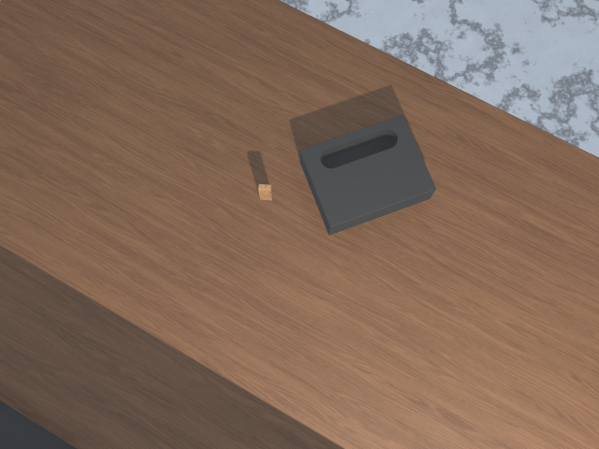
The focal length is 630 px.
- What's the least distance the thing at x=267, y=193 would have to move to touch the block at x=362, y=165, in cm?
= 7
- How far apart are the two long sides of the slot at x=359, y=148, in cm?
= 4
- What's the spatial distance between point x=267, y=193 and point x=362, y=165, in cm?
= 17
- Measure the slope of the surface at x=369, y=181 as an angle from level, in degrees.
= 0
